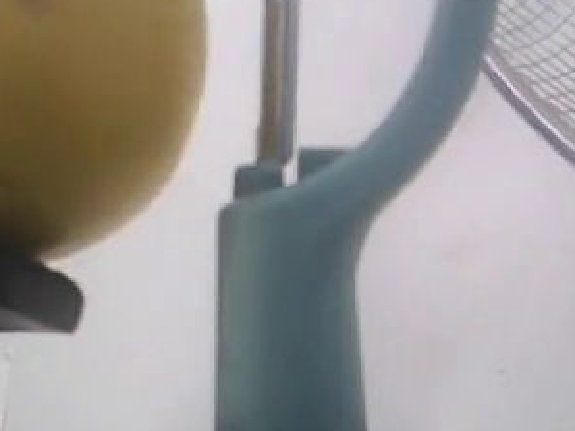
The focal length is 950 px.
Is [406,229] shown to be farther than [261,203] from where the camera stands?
Yes

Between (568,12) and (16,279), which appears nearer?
(16,279)

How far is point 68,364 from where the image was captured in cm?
38.4

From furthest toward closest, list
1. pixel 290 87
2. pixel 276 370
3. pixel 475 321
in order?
pixel 475 321 > pixel 290 87 > pixel 276 370

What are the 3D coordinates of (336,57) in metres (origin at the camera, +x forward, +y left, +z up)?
(0.343, -0.017, 0.056)

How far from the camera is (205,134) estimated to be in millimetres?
370

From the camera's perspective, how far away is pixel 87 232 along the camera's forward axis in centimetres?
11.6

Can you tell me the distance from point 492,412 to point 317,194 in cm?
19.0

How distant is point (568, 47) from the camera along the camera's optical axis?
29.5 cm

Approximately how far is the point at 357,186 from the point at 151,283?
26.3 centimetres

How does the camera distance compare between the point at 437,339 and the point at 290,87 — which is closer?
the point at 290,87

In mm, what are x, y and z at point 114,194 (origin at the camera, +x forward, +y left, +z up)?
(113, 21, 3)

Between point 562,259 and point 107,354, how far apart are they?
7.19 inches

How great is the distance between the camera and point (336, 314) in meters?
0.11

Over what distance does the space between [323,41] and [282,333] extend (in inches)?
10.02

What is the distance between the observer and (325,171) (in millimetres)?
116

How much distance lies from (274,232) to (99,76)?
2.6 centimetres

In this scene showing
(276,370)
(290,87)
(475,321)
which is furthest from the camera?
(475,321)

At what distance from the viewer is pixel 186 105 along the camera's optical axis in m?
0.12

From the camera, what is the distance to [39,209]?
0.11m

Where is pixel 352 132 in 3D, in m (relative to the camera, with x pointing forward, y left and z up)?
(0.333, -0.022, 0.029)

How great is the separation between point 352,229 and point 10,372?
321 mm

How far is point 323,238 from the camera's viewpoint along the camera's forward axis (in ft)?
0.36
